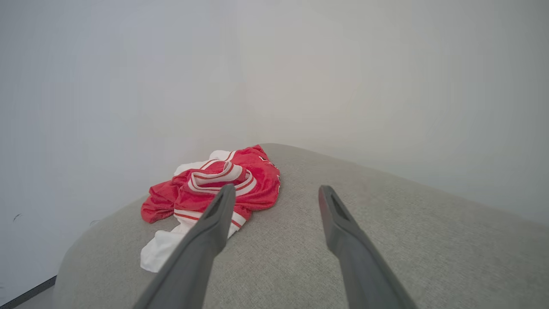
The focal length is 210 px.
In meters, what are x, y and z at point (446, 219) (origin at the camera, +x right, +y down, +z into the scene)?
(0.198, 0.057, 0.237)

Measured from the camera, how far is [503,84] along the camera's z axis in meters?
0.320

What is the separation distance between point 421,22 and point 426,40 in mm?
33

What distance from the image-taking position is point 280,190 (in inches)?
14.24

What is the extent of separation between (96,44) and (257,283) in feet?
2.731

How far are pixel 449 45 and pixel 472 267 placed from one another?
36.8 cm

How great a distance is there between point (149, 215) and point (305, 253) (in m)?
0.281

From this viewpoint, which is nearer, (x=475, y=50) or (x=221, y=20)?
(x=475, y=50)

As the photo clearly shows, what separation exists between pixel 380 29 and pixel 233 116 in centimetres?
69.3

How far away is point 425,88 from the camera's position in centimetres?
40.5

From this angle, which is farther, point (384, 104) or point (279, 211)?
point (384, 104)

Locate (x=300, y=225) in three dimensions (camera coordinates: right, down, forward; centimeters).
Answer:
(3.4, 7.1, 27.4)

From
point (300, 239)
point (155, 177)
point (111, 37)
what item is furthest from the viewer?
point (155, 177)

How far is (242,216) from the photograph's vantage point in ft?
0.945

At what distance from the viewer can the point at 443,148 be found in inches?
16.72

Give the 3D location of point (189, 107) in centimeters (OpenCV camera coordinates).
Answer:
(-34.3, -25.4, 85.4)

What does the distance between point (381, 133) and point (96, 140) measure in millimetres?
881

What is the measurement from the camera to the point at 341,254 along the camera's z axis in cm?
8.2

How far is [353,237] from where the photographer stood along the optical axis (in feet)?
0.261

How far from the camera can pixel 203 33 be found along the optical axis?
0.787 m

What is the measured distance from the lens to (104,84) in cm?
66.9

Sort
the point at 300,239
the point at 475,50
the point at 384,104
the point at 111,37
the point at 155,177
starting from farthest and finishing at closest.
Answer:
the point at 155,177 → the point at 111,37 → the point at 384,104 → the point at 475,50 → the point at 300,239

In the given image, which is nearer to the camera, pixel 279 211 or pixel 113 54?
pixel 279 211
